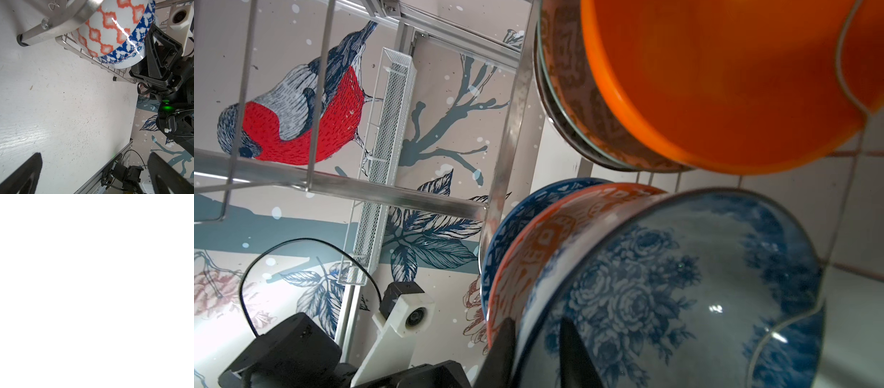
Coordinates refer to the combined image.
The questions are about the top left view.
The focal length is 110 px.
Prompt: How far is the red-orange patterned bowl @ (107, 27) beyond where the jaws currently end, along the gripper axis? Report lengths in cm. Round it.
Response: 7

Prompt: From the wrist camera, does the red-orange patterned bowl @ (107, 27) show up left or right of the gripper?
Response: right

